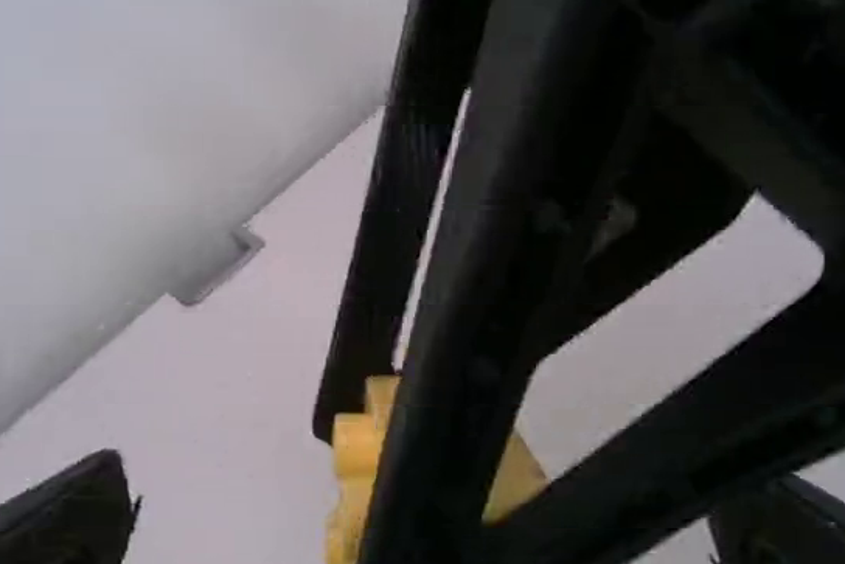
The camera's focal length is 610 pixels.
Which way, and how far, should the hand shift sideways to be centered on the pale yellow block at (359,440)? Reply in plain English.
The side offset from the fingertips to the pale yellow block at (359,440) works out to 8 mm left.
